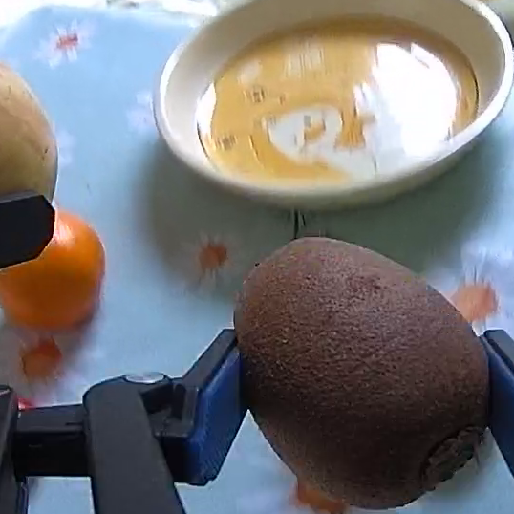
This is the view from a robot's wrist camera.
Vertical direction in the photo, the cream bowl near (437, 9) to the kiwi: down.
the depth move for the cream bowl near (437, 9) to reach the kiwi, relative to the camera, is closer
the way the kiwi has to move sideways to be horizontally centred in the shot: left.
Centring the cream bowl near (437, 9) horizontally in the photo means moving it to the left.
